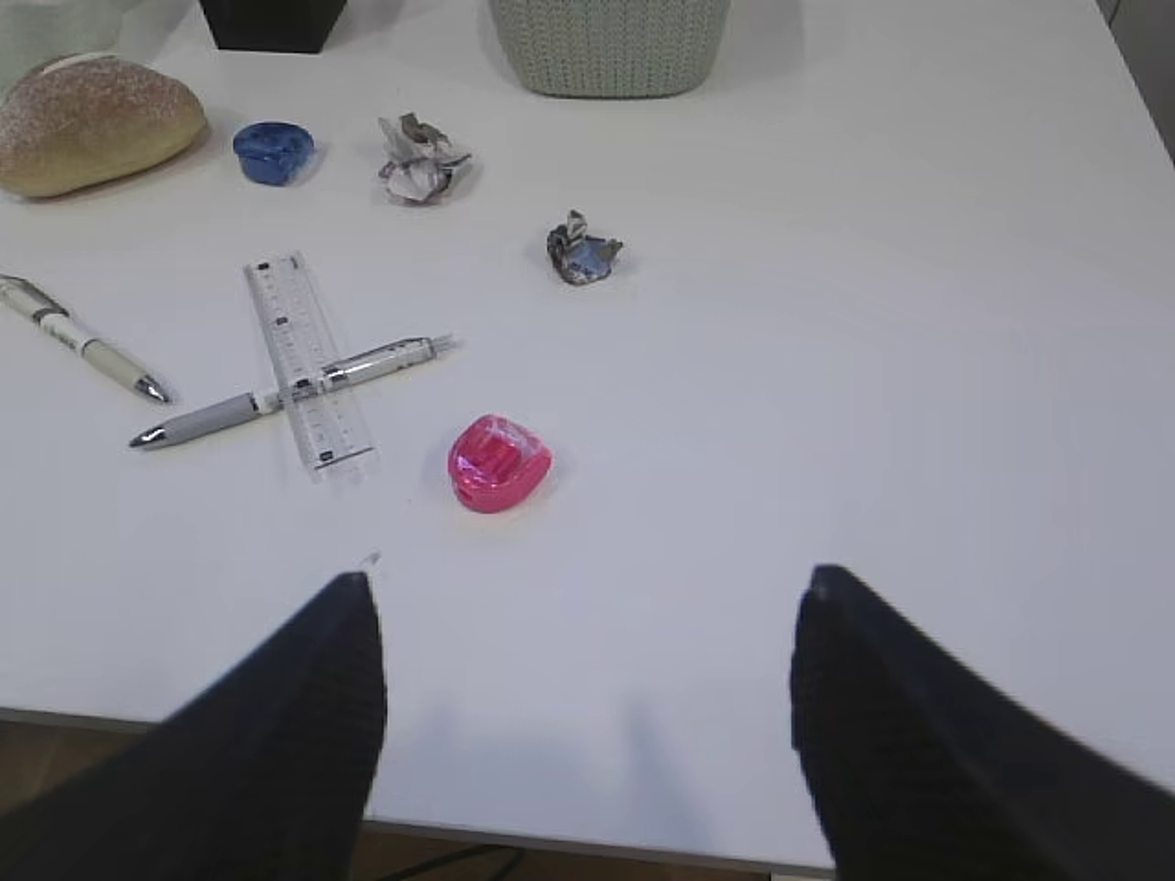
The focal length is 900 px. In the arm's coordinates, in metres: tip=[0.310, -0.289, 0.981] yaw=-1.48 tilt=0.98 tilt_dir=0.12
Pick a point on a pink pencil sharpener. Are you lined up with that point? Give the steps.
Pink pencil sharpener: at (500, 459)
Going straight down, the gripper lands at: (599, 815)
Gap right in the image: about -0.039 m
Gap up in the image: about 0.136 m
Image right, in the arm's axes = (cos(yaw), sin(yaw)) = (cos(-1.48), sin(-1.48)) = (0.091, -0.996)
Image up, in the arm's axes = (-sin(yaw), cos(yaw)) = (0.996, 0.091)
Move = gap right * image right + gap up * image up = -0.039 * (0.091, -0.996) + 0.136 * (0.996, 0.091) = (0.132, 0.051) m
Goal = tip + move = (0.310, -0.289) + (0.132, 0.051) = (0.442, -0.238) m
Distance to move = sqrt(0.132^2 + 0.051^2) = 0.142 m
Lined up (within 0.02 m)? 0.142 >= 0.02, so no
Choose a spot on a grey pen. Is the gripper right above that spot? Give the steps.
Grey pen: at (22, 294)
Going straight down, the gripper lands at: (599, 815)
Gap right in the image: about -0.285 m
Gap up in the image: about 0.248 m
Image right, in the arm's axes = (cos(yaw), sin(yaw)) = (cos(-1.48), sin(-1.48)) = (0.091, -0.996)
Image up, in the arm's axes = (-sin(yaw), cos(yaw)) = (0.996, 0.091)
Move = gap right * image right + gap up * image up = -0.285 * (0.091, -0.996) + 0.248 * (0.996, 0.091) = (0.221, 0.306) m
Goal = tip + move = (0.310, -0.289) + (0.221, 0.306) = (0.531, 0.017) m
Distance to move = sqrt(0.221^2 + 0.306^2) = 0.377 m
Lined up (within 0.02 m)? 0.377 >= 0.02, so no
